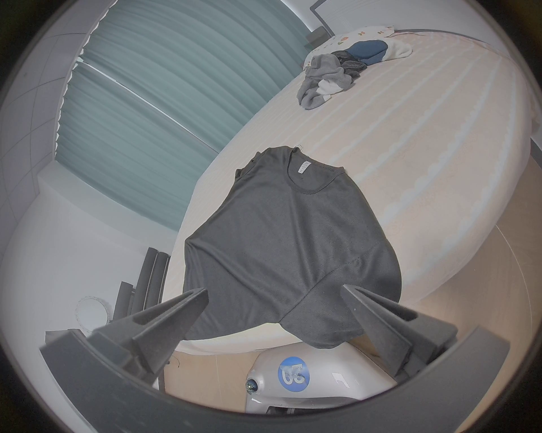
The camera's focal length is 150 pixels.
true distance the point at [280, 117] to the point at [316, 212]	57.6 cm
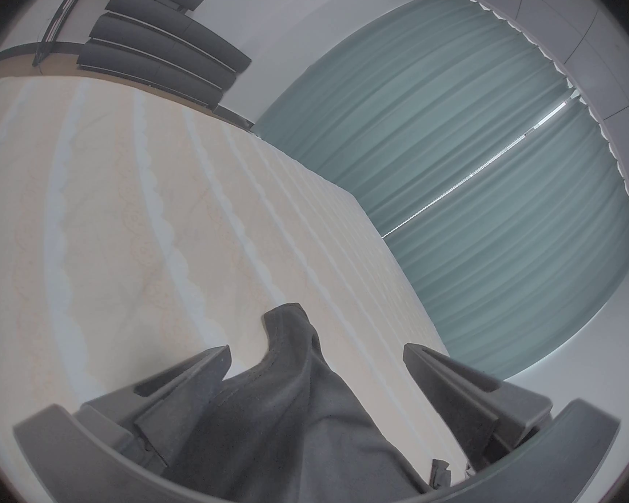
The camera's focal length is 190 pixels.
true distance the point at [457, 378] to the point at [342, 311]	20.3 cm
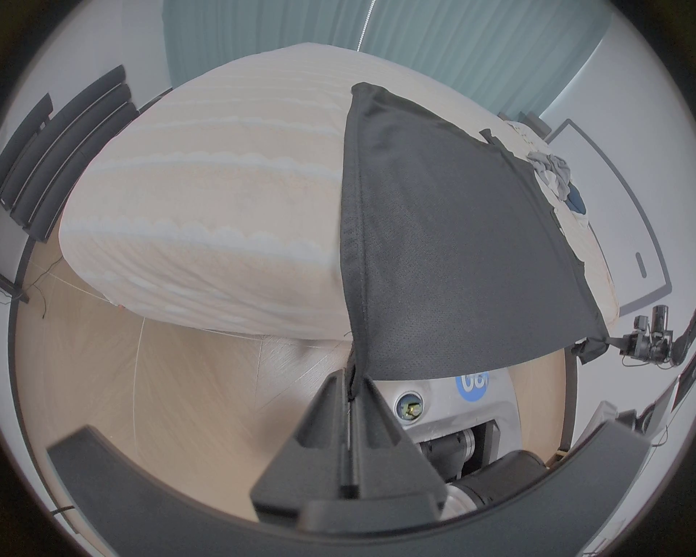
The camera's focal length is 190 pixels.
true distance the point at [440, 436] to the point at [259, 407]	44.0 cm
